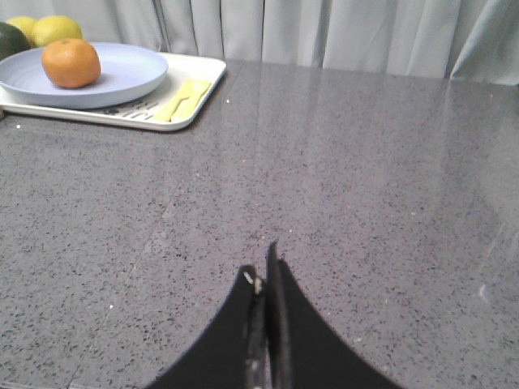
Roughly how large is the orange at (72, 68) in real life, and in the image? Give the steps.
True size ≈ 6.5 cm
Endpoints: (63, 39), (79, 87)
Size in pixels = √((79 - 63)² + (87 - 39)²) = 51 px
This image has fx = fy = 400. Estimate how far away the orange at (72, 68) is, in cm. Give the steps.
Depth = focal length · true size / size in pixels = 400 · 6.5 / 51 = 51.0 cm
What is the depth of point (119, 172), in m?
0.404
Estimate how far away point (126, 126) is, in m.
0.491
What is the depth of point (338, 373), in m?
0.064
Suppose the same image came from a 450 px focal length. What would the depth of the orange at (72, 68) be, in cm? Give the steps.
Depth = focal length · true size / size in pixels = 450 · 6.5 / 51 = 57.4 cm
